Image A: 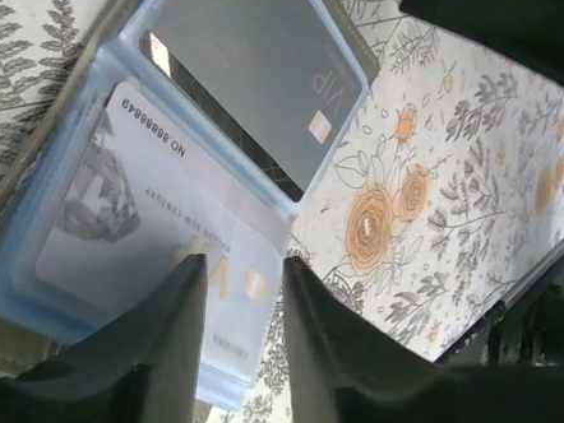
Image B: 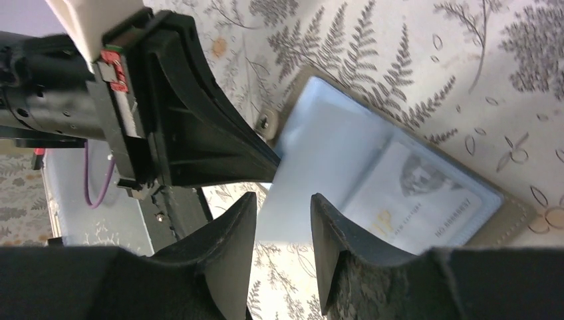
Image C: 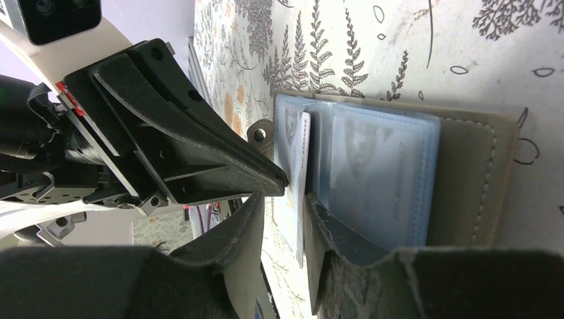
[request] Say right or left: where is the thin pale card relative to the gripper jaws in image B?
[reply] right
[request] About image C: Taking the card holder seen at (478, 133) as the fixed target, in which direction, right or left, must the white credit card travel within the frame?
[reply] right
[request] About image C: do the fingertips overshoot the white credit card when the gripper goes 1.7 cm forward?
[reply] nope
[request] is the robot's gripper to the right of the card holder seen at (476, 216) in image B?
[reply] nope
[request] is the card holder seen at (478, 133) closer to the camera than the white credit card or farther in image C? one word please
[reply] closer
